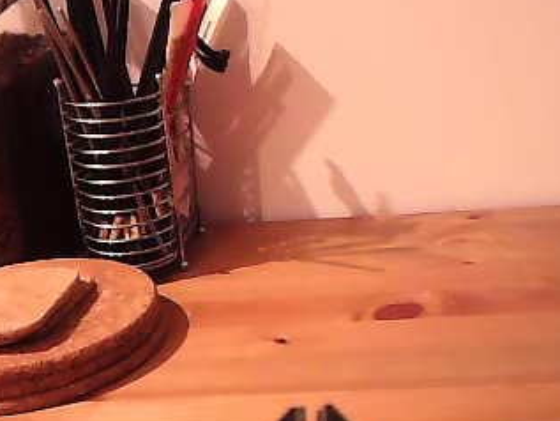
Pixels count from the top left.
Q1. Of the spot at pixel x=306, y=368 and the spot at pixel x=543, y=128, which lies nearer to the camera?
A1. The spot at pixel x=306, y=368

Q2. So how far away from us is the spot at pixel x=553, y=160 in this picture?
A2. 71.2 cm

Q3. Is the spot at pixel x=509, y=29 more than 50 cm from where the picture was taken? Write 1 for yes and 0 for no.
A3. 1

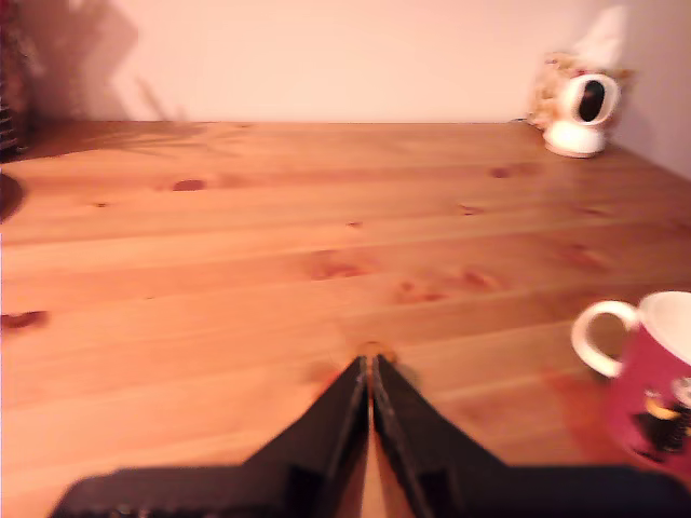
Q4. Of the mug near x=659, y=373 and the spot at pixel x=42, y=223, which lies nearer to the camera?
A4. The mug near x=659, y=373

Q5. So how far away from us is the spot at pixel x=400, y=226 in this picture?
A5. 51.8 cm

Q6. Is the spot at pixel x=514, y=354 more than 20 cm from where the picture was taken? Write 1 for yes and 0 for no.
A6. 1

